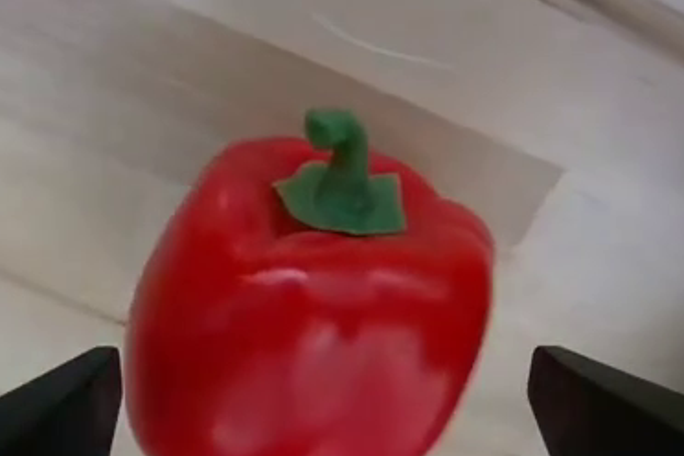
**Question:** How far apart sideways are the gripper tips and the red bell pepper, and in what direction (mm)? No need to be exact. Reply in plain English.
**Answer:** Compared with the fingertips, the red bell pepper sits off to the side by 5 mm left.

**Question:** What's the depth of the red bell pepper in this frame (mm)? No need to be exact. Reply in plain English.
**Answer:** The z-distance from the camera to the red bell pepper is 104 mm.

